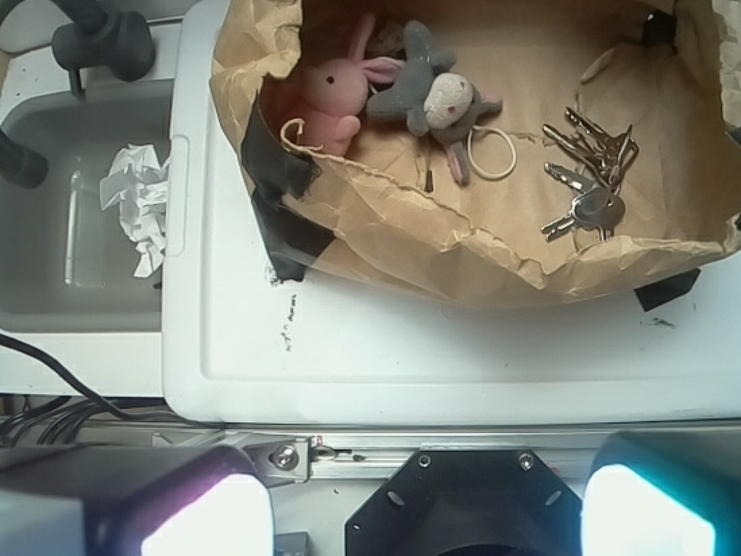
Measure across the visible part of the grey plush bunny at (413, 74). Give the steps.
Physical span: about 5.3 cm
Endpoints: (396, 119), (430, 32)
Apparent span = sqrt((430 - 396)^2 + (119 - 32)^2) = 93 px
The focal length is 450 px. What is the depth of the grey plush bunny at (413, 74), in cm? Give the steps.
Distance from the camera = focal length * physical span / apparent span = 450 * 5.3 / 93 = 25.6 cm
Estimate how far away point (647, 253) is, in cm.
15.9
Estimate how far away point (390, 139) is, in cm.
28.6
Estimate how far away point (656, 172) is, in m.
0.284
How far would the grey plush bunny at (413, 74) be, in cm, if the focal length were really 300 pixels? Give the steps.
Distance from the camera = focal length * physical span / apparent span = 300 * 5.3 / 93 = 17.1 cm
